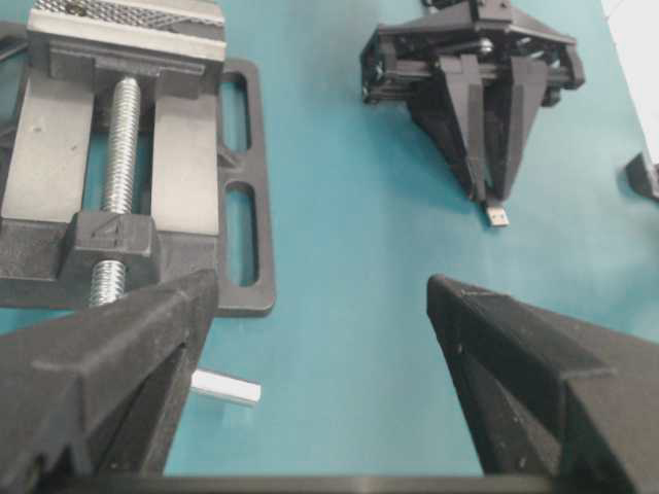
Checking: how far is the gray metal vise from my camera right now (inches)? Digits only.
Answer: 14.0
